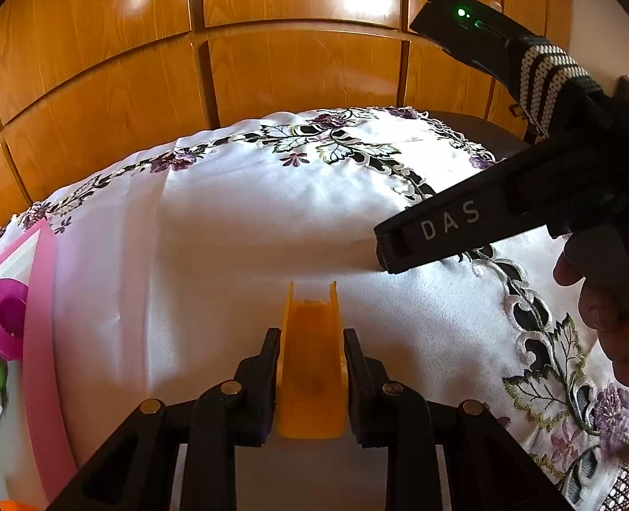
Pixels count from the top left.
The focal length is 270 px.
**Question:** Is pixel (x=131, y=260) more distant from the camera than 30 centimeters?
**Answer:** no

**Question:** Depth of pixel (x=512, y=126) minus depth of pixel (x=88, y=167)?
**Answer:** around 39.3 centimeters

**Question:** 9 centimeters: is pixel (x=397, y=355) farther than that from the camera?
**Answer:** yes

**Question:** Is pixel (x=345, y=40) or pixel (x=519, y=178) the nearer one?
**Answer:** pixel (x=519, y=178)

**Question:** What is the depth value of pixel (x=204, y=242)?
**Answer:** around 17.2 centimeters

